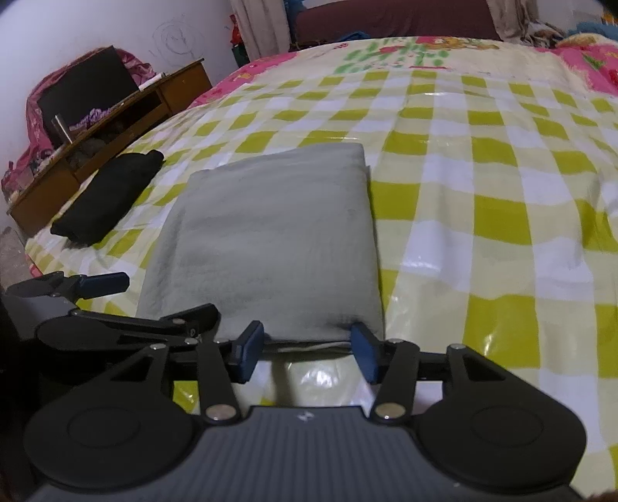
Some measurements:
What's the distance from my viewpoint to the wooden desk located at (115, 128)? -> Roughly 115.3 cm
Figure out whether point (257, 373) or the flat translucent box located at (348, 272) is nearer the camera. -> Flat translucent box not visible
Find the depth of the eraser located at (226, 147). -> Not in the image
